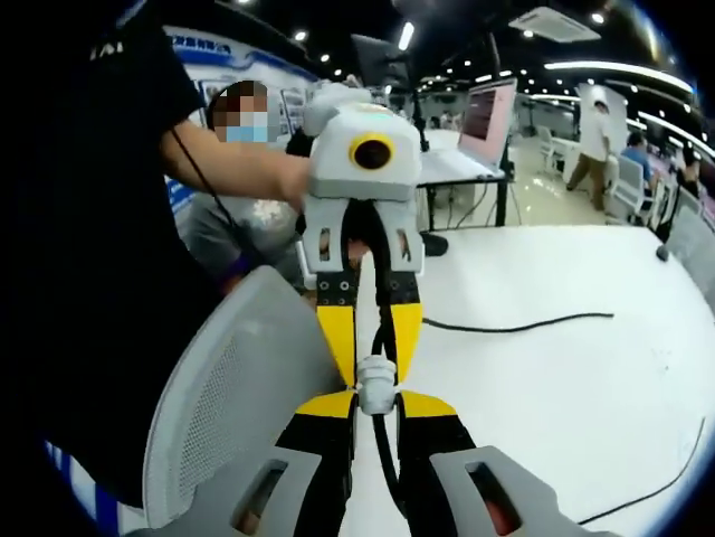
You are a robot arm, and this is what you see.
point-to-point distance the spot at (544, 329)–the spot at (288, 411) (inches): 15.5
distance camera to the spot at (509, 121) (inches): 14.6
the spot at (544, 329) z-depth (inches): 11.7
